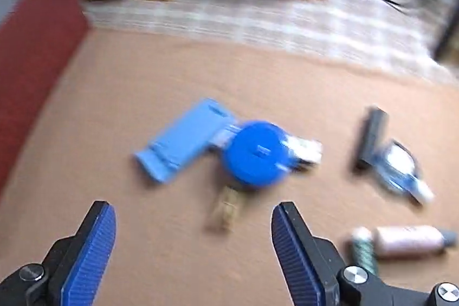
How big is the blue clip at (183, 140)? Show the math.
Actual size ≈ 8.0 cm
Edges: (146, 171), (224, 108)
Size in the image = √((224 − 146)² + (171 − 108)²) = 100 px
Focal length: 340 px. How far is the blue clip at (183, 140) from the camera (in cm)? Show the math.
Distance = focal length × actual size ÷ size in the image = 340 × 8.0 ÷ 100 = 27.2 cm
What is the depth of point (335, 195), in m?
0.233
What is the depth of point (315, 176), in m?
0.243
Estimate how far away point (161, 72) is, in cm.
31.6
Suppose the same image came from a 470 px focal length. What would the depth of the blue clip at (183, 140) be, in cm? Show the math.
Distance = focal length × actual size ÷ size in the image = 470 × 8.0 ÷ 100 = 37.6 cm
